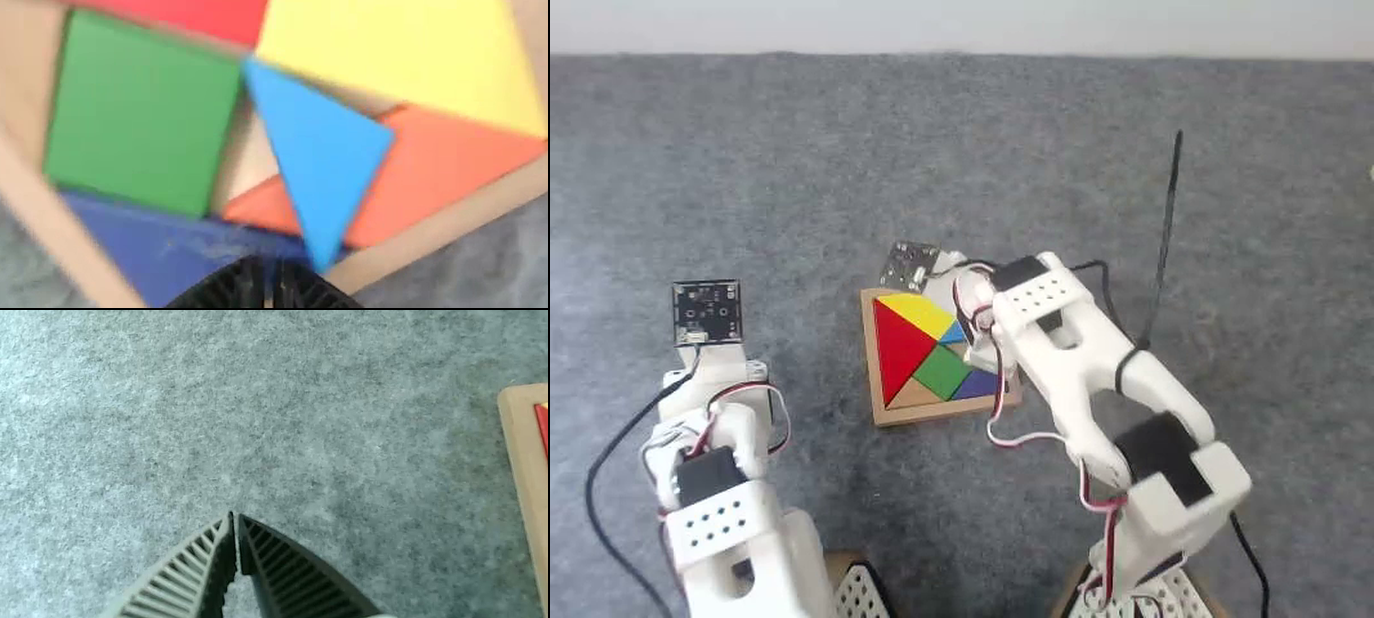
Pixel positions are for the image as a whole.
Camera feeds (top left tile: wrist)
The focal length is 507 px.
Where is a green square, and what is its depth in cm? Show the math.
Position in the image: (138, 113)
Edges: (54, 94), (228, 134)
Size in pixels = √((228 − 54)² + (134 − 94)²) = 179 px
Actual size ≈ 3.5 cm
Depth = focal length × actual size ÷ size in pixels = 507 × 3.5 ÷ 179 = 9.9 cm
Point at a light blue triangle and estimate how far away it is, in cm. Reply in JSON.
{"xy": [317, 152], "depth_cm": 10.8}
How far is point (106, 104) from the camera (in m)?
0.104
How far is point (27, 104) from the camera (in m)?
0.109
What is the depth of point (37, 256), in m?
0.127
